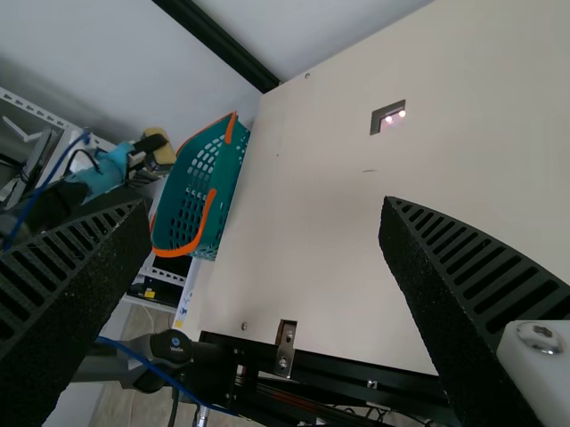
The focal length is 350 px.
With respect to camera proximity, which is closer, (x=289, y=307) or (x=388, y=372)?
(x=388, y=372)

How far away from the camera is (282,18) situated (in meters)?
0.745

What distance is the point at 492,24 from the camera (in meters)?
0.500

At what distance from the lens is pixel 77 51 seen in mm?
958

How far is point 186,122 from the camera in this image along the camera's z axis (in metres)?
1.191

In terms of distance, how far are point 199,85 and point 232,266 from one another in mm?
569

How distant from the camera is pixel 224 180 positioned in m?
0.808

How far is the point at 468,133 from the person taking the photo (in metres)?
0.460

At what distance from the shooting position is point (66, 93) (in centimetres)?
116.6

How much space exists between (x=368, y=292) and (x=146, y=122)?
3.509 feet

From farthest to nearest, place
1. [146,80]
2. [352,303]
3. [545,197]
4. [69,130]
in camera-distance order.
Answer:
[69,130] → [146,80] → [352,303] → [545,197]

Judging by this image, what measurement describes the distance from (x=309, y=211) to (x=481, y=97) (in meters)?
0.310

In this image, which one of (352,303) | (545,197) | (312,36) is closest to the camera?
(545,197)

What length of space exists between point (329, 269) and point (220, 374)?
0.847 ft

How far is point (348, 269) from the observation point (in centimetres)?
51.2

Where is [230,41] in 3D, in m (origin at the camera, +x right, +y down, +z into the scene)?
(-0.128, -0.395, 0.799)

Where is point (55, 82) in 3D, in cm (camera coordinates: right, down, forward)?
(-74.5, -42.4, 111.9)

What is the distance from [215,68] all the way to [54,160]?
2.157 feet

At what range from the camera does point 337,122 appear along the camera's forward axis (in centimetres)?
66.2

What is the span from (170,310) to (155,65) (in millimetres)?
1208

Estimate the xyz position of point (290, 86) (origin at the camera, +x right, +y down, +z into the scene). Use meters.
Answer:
(0.012, -0.304, 0.838)

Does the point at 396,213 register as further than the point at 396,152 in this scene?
No

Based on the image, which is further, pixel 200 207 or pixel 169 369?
pixel 200 207
